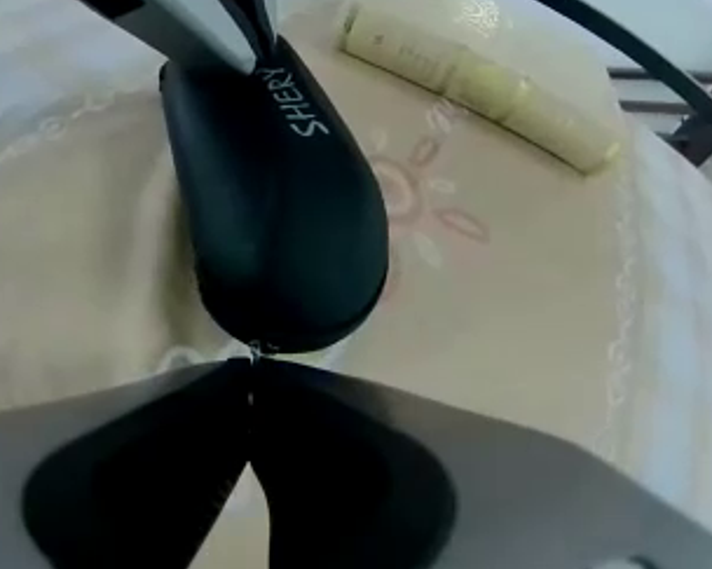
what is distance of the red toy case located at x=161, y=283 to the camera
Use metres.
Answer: No red toy case in view, so I can't say.
